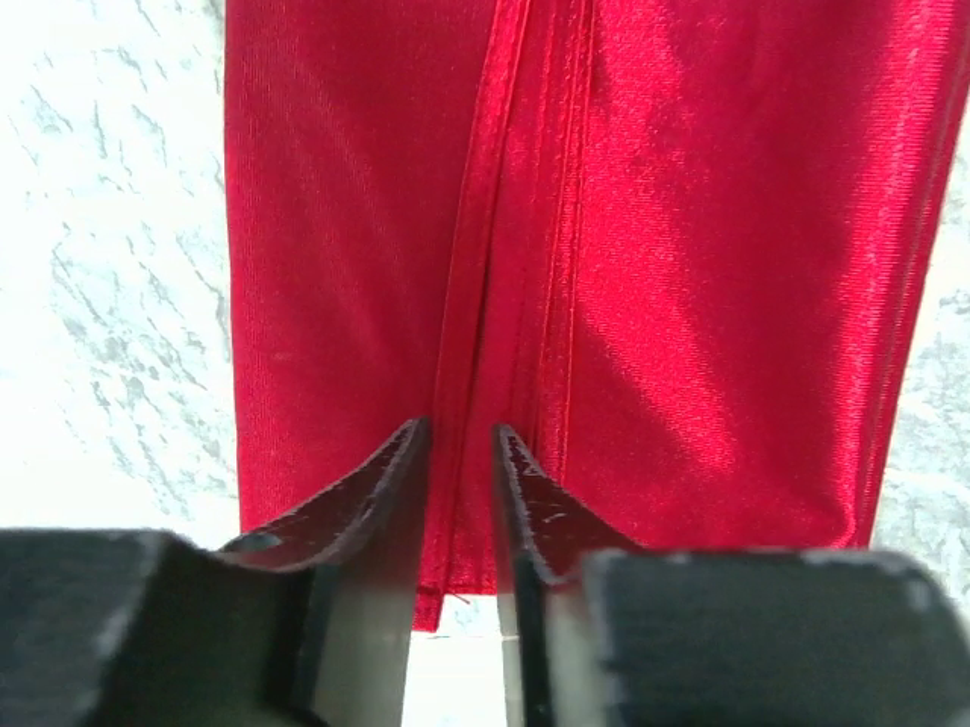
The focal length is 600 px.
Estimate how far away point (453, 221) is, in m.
0.138
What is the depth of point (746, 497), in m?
0.140
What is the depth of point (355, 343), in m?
0.146
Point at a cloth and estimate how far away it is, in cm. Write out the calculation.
Position in the image: (625, 230)
Endpoints: (232, 314), (914, 314)
Apparent size = 914 - 232 = 682 px
True size ≈ 15.9 cm
Depth = focal length · true size / apparent size = 600 · 15.9 / 682 = 14.0 cm
